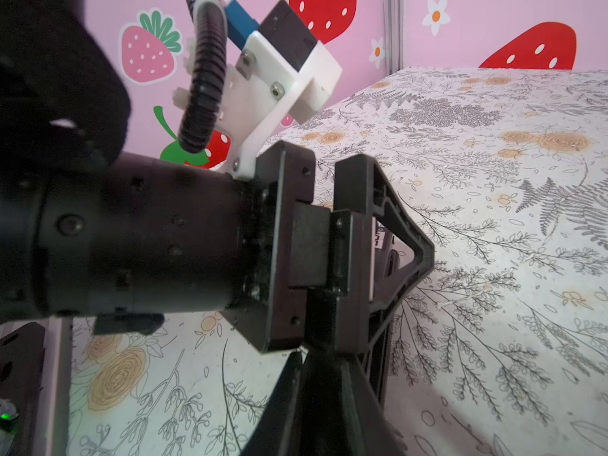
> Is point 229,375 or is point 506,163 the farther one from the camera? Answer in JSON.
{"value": "point 506,163"}
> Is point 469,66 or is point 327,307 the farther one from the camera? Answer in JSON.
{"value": "point 469,66"}
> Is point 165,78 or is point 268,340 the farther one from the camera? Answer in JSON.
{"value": "point 165,78"}
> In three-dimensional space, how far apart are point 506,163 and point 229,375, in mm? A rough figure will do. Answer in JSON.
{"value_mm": 310}
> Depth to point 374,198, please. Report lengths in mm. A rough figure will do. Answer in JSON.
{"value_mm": 102}
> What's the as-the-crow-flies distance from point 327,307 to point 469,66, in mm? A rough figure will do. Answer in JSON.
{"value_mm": 655}
